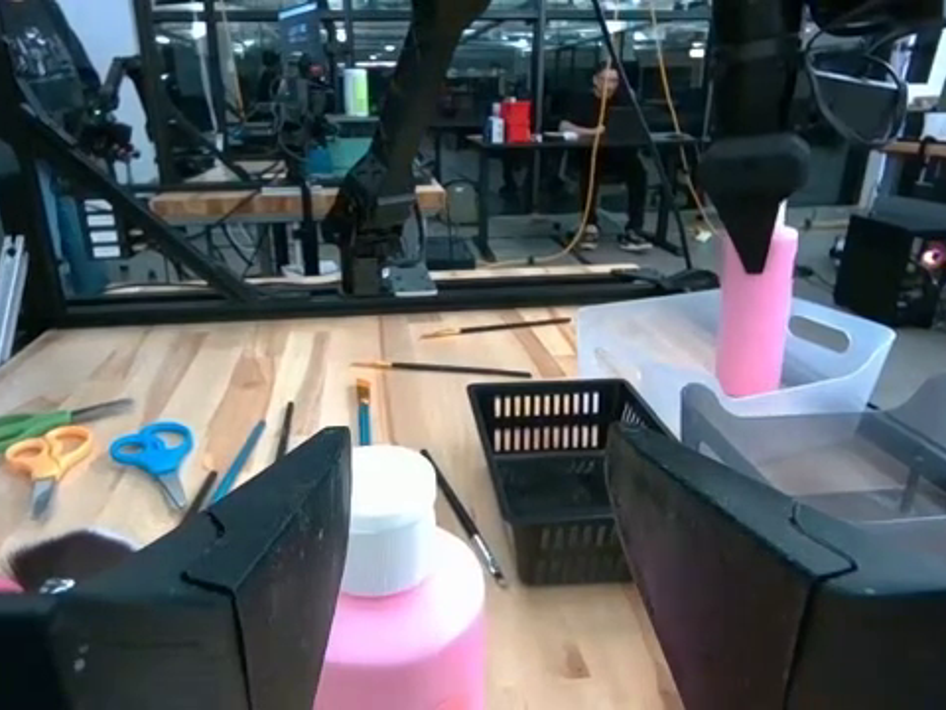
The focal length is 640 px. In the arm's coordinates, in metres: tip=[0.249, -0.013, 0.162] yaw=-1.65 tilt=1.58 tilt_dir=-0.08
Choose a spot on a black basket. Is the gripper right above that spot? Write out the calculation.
Black basket: pixel (542, 421)
Where the gripper would land: below the image
Gap right in the image ≈ 0.057 m
Gap up in the image ≈ 0.307 m
Image right, in the arm's axes = (cos(yaw), sin(yaw)) = (cos(-1.65), sin(-1.65)) = (-0.079, -0.997)
Image up, in the arm's axes = (-sin(yaw), cos(yaw)) = (0.997, -0.079)
Move = gap right × image right + gap up × image up = 0.057 × (-0.079, -0.997) + 0.307 × (0.997, -0.079) = (0.302, -0.081) m
Target = tip + move = (0.249, -0.013) + (0.302, -0.081) = (0.551, -0.094) m
Distance to move = √(0.302² + (-0.081)²) = 0.313 m
Lined up (within 0.02 m)? 0.313 ≥ 0.02, so no
